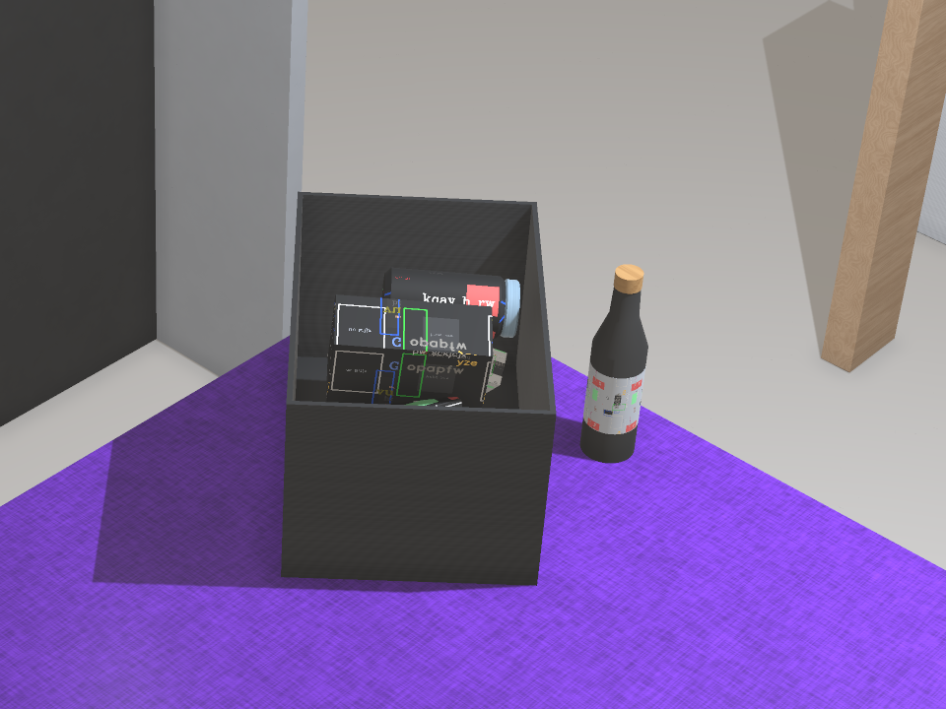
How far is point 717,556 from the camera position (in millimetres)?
2554

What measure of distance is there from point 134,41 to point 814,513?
5.435ft

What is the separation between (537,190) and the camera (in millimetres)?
4709

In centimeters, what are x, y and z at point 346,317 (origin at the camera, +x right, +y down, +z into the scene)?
(-12.7, -3.7, 246.5)

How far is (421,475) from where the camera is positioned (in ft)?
7.903

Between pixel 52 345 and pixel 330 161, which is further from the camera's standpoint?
pixel 330 161

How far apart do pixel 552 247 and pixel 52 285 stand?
1.023m

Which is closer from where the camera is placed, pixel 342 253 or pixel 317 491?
pixel 317 491

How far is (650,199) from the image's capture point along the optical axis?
4.711 metres

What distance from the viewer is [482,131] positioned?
15.987 feet

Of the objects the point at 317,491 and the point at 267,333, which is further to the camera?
the point at 267,333

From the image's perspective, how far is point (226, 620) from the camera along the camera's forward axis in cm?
242.4

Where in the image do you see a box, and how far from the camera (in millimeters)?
(408, 351), 2448 millimeters

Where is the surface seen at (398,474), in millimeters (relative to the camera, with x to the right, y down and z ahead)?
(-73, 117, 2407)

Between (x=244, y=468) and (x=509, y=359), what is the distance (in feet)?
1.161

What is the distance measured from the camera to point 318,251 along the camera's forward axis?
2.699 metres

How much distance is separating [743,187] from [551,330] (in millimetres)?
645

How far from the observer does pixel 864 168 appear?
407.8cm
